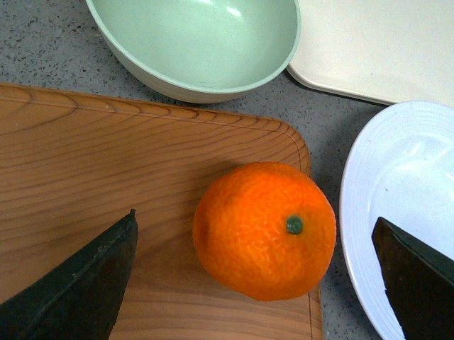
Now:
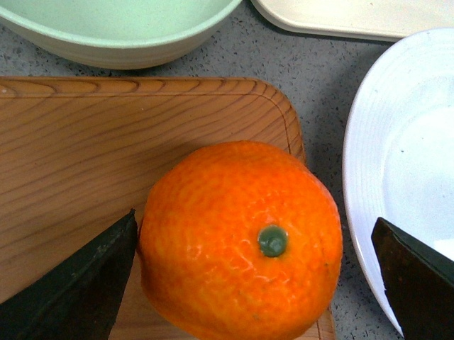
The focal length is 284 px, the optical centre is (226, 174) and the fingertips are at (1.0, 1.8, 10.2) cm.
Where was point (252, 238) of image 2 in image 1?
[283, 220]
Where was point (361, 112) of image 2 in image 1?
[357, 155]
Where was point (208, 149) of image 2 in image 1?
[256, 164]
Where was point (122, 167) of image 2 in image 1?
[180, 172]
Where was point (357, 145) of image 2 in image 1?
[352, 180]
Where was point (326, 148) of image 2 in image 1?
[328, 179]
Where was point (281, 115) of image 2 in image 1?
[297, 149]
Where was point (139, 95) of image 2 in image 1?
[197, 121]
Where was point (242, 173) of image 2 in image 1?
[281, 180]
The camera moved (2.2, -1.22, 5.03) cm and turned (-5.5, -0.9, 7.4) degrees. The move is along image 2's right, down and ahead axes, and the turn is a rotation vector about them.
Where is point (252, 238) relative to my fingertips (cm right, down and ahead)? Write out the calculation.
In image 1: (283, 220)
Lens distortion: small
Corrected for the turn = (283, 220) rotated by (5.5, 0.9, -7.4) degrees = (291, 185)
Shift in y = 185 - 238 = -53 px
Pixels from centre = 185 - 174 = 11 px
Depth = (focal length × move down - pixels from centre × move ahead) / shift = (284 × (-1.22) - 11 × 5.03) / (-53) = (-346.48 - 55.33) / (-53) = -401.81 / (-53) = 7.6 cm
Right of the camera = (x - centre x) × depth / focal length = (252 - 226) × 7.6 / 284 = 0.7 cm
Down from the camera = (y - centre y) × depth / focal length = (238 - 174) × 7.6 / 284 = 1.7 cm
From the fingertips = (right, down, depth) - fingertips = (0.7, 1.7, 7.6) - (1.0, 1.8, 10.2) = (-0.3, -0.1, -2.6) cm
Between the fingers? maybe
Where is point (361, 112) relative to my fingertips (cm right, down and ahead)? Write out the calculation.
In image 1: (357, 155)
Lens distortion: small
Corrected for the turn = (357, 155) rotated by (5.5, 0.9, -7.4) degrees = (359, 110)
Shift in x = 359 - 361 = -2 px, too small to triangulate
Depth ≈ 15.9 cm
Right of the camera = (x - centre x) × depth / focal length = (361 - 226) × 15.9 / 284 = 7.6 cm
Down from the camera = (y - centre y) × depth / focal length = (112 - 174) × 15.9 / 284 = -3.5 cm
From the fingertips = (right, down, depth) - fingertips = (7.6, -3.5, 15.9) - (1.0, 1.8, 10.2) = (6.6, -5.3, 5.7) cm
Between the fingers? no
